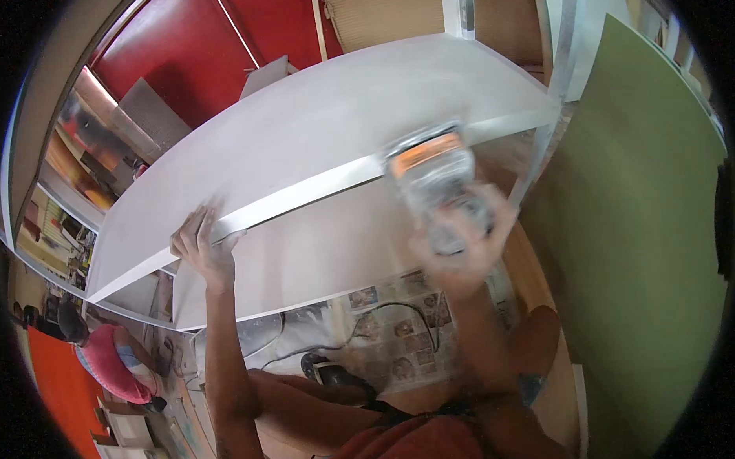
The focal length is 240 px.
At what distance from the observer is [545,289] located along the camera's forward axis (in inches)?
26.59

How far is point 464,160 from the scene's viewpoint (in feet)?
0.734

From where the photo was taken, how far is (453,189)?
9.04 inches

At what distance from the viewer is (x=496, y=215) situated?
8.20 inches

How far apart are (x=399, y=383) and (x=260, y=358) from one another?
0.546 m

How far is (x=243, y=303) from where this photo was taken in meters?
0.824

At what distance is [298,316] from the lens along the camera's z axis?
2.750 ft

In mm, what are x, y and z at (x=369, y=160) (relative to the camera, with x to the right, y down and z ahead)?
(3, -78, 268)

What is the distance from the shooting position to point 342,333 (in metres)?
0.787

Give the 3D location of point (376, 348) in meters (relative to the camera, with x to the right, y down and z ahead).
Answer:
(0.031, 0.408, 0.752)

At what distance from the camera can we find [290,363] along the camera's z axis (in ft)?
2.473

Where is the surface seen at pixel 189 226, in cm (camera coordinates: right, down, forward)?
(-25.5, -0.2, 27.7)

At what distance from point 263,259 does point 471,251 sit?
82.1 centimetres

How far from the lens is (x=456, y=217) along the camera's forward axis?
197 mm
